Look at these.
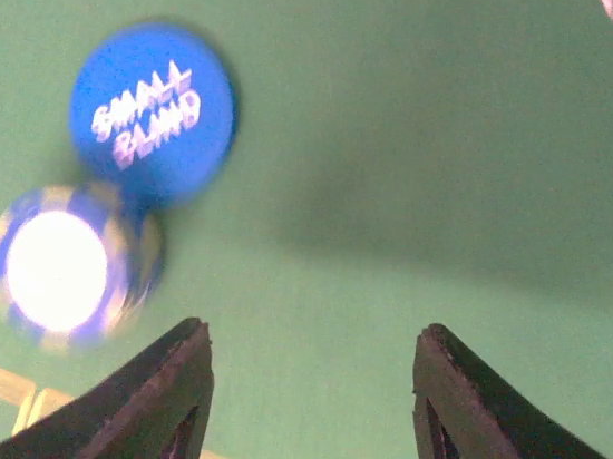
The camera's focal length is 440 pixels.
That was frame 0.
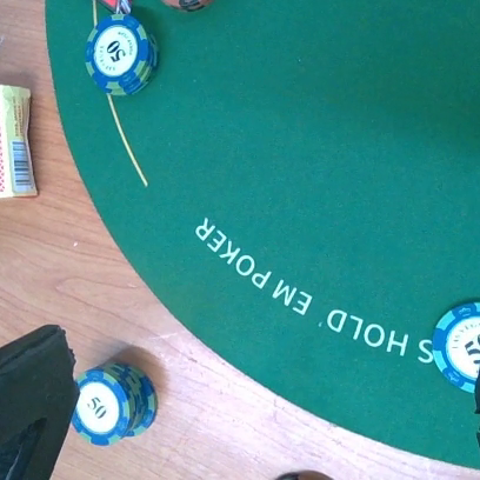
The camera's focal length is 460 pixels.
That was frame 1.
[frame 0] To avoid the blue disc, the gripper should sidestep right.
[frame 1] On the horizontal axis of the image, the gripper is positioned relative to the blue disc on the left.
